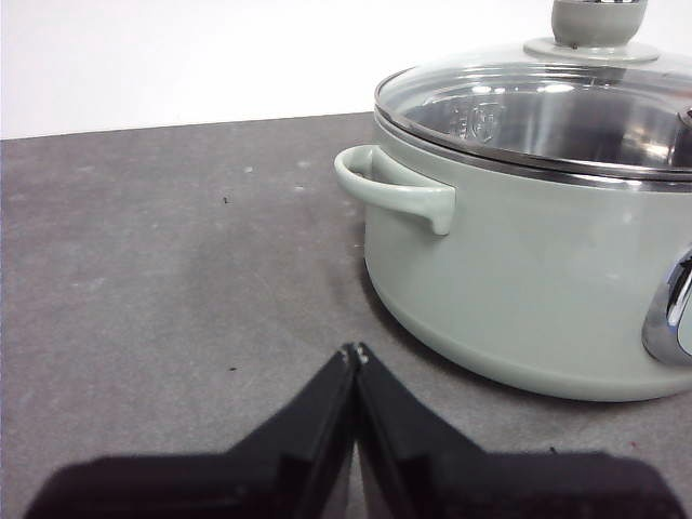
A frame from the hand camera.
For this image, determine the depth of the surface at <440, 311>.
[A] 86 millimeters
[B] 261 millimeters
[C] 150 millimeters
[B] 261 millimeters
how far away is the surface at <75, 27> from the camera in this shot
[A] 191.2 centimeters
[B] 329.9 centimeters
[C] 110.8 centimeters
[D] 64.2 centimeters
[D] 64.2 centimeters
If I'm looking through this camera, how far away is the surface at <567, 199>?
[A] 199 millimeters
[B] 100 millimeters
[A] 199 millimeters
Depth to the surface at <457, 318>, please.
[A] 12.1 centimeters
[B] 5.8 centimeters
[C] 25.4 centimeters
[C] 25.4 centimeters
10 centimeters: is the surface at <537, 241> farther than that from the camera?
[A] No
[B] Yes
[B] Yes
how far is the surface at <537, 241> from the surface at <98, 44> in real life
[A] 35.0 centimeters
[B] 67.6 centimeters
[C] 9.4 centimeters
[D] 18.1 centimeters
[B] 67.6 centimeters
